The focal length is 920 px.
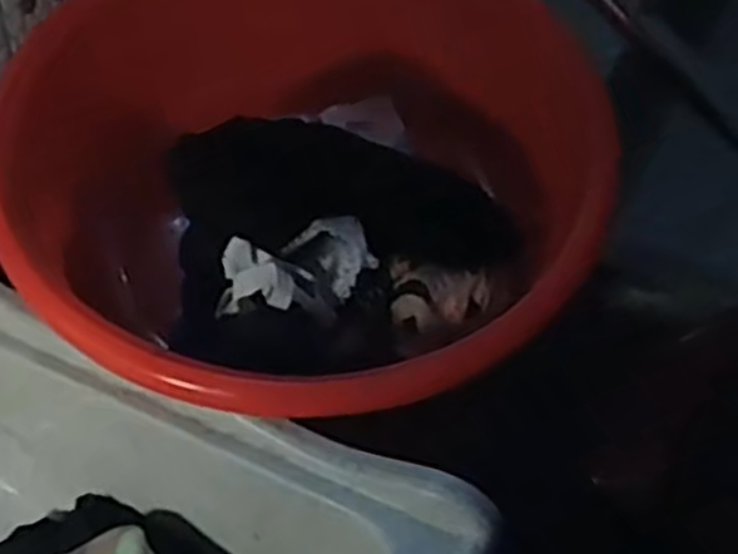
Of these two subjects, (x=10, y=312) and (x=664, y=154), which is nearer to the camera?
(x=10, y=312)

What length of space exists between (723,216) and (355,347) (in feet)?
1.29

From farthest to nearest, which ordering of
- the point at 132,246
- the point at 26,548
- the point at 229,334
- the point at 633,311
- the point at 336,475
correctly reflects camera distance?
the point at 633,311
the point at 132,246
the point at 229,334
the point at 26,548
the point at 336,475

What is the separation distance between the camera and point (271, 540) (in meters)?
0.68

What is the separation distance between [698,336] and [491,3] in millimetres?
424

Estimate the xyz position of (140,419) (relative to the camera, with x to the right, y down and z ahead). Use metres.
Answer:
(-0.168, 0.105, 0.678)

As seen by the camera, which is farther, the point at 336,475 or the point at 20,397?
the point at 20,397

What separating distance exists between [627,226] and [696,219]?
74 millimetres

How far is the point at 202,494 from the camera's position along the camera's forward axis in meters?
0.69

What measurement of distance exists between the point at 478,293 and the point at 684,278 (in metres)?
0.30

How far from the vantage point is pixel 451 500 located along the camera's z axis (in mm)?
590

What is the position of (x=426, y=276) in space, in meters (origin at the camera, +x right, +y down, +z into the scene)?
(0.048, -0.001, 0.784)

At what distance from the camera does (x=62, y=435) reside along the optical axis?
73.5 cm

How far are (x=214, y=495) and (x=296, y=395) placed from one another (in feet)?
0.35

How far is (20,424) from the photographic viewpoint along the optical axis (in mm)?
750

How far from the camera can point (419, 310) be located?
0.77 m

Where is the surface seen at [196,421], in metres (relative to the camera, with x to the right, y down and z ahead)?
(-0.122, 0.102, 0.652)

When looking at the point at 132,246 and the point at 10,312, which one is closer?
the point at 10,312

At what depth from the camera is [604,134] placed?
77.2 centimetres

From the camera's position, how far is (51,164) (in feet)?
2.82

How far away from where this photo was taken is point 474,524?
0.59 m

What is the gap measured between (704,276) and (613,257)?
0.10m

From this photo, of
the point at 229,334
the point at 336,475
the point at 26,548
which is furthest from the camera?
the point at 229,334
